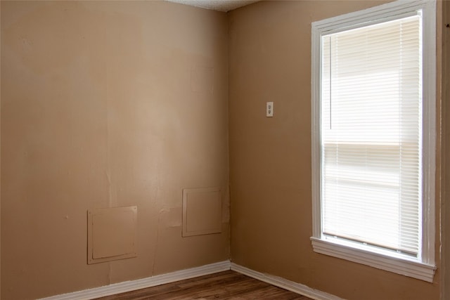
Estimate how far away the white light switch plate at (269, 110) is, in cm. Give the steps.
Endpoints: (269, 101), (269, 117)
Real size ~ 13.2 cm
Size in the image = 117 - 101 = 16 px
Focal length ~ 470 px
Depth = focal length * real size / size in the image = 470 * 13.2 / 16 = 387.8 cm
